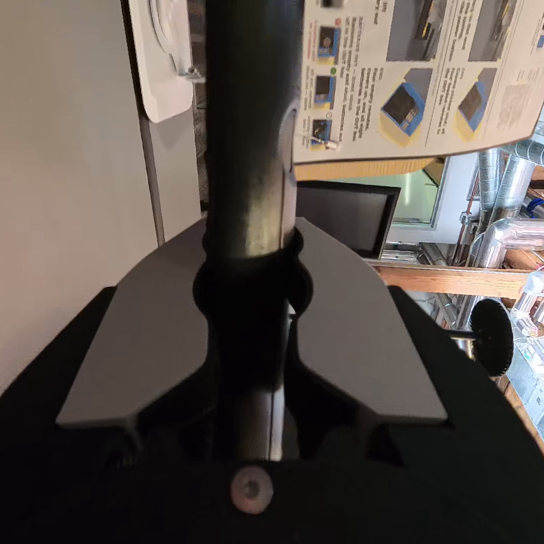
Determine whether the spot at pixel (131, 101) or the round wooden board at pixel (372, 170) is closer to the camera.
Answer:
The spot at pixel (131, 101).
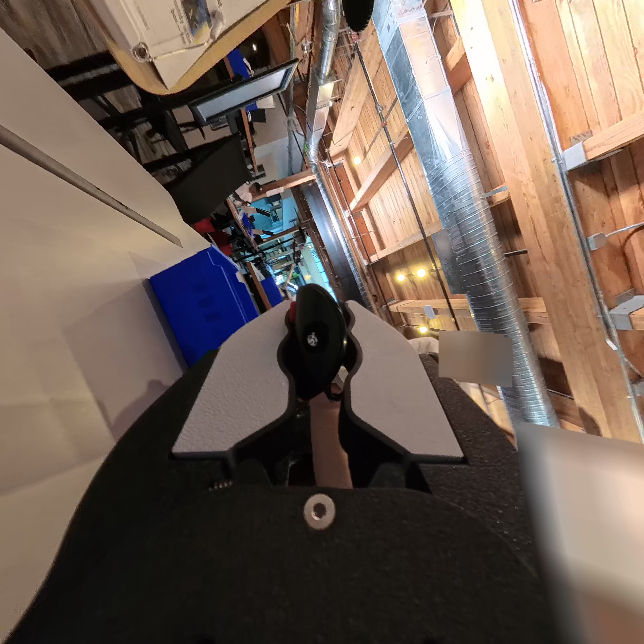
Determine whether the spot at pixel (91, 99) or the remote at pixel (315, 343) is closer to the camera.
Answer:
The remote at pixel (315, 343).
